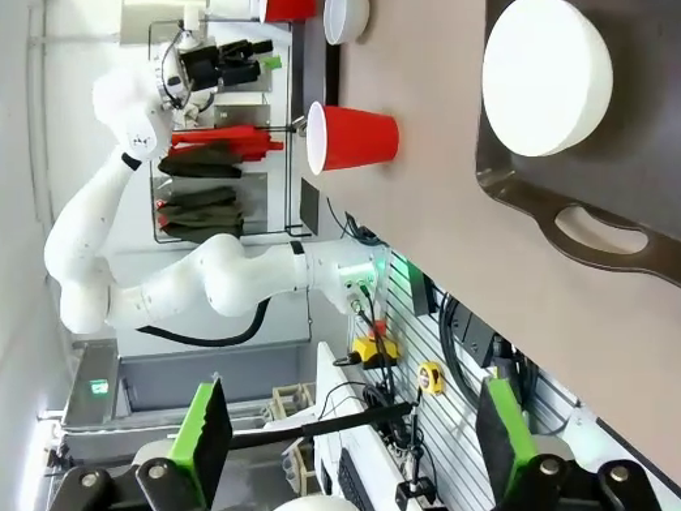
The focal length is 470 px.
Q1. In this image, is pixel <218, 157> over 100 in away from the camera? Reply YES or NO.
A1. YES

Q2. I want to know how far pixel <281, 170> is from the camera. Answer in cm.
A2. 460.0 cm

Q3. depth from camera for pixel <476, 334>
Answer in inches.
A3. 27.8 in

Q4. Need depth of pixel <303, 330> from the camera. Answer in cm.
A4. 447.1 cm

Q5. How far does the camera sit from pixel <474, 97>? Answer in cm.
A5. 44.5 cm

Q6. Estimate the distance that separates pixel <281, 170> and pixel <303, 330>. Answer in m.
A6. 1.586 m

